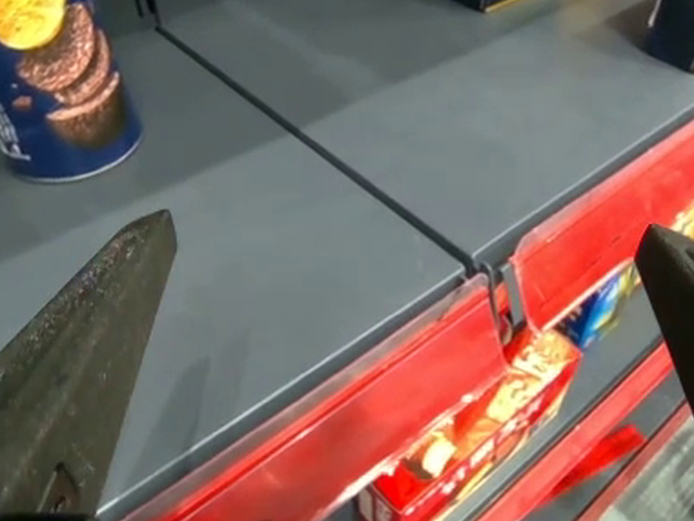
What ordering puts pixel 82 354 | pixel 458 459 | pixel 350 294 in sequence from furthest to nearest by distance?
pixel 458 459, pixel 350 294, pixel 82 354

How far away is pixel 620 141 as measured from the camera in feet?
0.992

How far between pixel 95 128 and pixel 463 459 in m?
0.380

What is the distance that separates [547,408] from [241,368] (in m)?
0.466

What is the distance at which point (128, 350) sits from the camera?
0.105 meters

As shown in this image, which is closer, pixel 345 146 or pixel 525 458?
pixel 345 146

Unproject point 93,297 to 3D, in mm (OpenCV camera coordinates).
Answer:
(-42, 6, 100)

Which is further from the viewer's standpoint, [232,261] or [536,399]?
[536,399]

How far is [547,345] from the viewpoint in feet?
1.794

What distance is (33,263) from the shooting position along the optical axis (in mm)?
244

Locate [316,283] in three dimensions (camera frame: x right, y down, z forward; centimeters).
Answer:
(-1.2, 0.9, 23.5)

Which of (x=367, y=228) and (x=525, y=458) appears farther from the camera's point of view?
(x=525, y=458)

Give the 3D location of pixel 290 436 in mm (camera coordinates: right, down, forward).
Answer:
(-19, 61, 203)

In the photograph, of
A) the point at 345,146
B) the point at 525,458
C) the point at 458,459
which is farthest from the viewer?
the point at 525,458

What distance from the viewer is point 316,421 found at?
0.684ft

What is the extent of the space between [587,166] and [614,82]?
3.29 inches

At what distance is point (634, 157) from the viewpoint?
0.300 metres

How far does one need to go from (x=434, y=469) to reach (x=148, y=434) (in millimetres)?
338

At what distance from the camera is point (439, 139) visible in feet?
0.985

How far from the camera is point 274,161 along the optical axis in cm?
28.8

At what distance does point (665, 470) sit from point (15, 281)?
3.964 feet

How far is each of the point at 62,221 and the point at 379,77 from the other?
0.605ft

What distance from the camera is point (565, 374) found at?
55.5 cm
